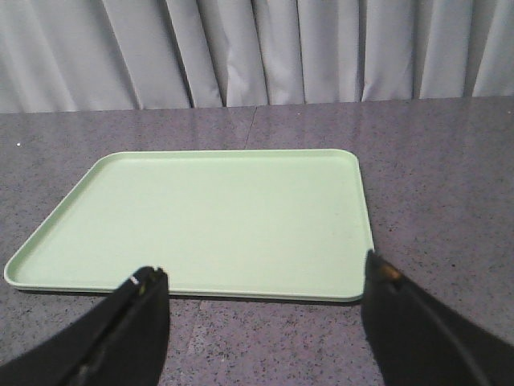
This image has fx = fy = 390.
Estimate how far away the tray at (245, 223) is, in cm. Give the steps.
Physical size ~ 38.0 cm
Edges: (40, 225), (369, 225)
Size in the image = 369 - 40 = 329 px
Distance from the camera = focal length * physical size / size in the image = 390 * 38.0 / 329 = 45.0 cm
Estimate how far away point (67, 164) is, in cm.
62.4
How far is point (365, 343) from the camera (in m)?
0.321
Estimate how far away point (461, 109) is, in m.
0.668
